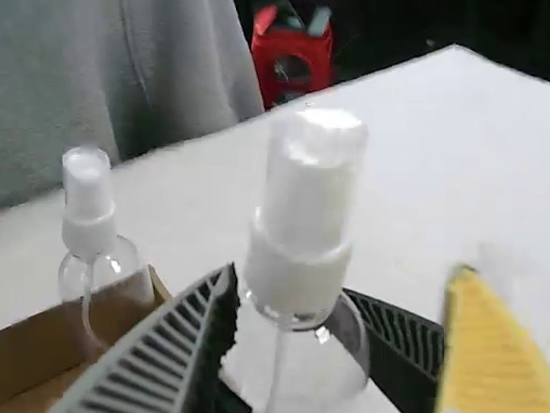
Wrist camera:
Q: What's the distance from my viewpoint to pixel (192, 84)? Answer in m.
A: 0.568 metres
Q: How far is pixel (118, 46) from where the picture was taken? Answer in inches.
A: 19.6 inches
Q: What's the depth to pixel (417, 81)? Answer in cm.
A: 67.5 centimetres
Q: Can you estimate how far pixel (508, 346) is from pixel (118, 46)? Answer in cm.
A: 49.5 centimetres
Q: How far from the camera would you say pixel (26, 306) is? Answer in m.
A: 0.402 metres
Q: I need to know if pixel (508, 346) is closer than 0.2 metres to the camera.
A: yep
